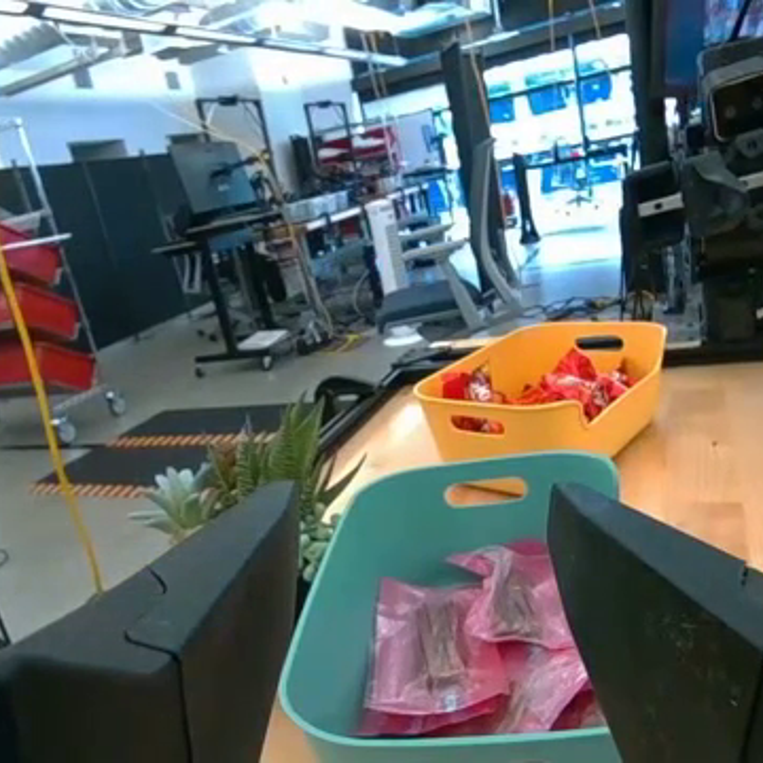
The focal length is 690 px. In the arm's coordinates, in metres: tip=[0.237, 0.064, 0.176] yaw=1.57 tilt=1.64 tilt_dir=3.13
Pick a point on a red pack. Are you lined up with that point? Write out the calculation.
Red pack: pixel (439, 675)
Where the gripper would land if it went straight down: below the image
Offset right in the image ≈ -0.018 m
Offset up in the image ≈ 0.160 m
Image right, in the arm's axes = (cos(yaw), sin(yaw)) = (cos(1.57), sin(1.57)) = (0.001, 1.000)
Image up, in the arm's axes = (-sin(yaw), cos(yaw)) = (-1.000, 0.001)
Move = offset right × image right + offset up × image up = -0.018 × (0.001, 1.000) + 0.160 × (-1.000, 0.001) = (-0.160, -0.018) m
New position = tip + move = (0.237, 0.064) + (-0.160, -0.018) = (0.077, 0.046) m
Distance to move = √((-0.160)² + (-0.018)²) = 0.161 m
Lined up (within 0.02 m)? 0.161 ≥ 0.02, so no
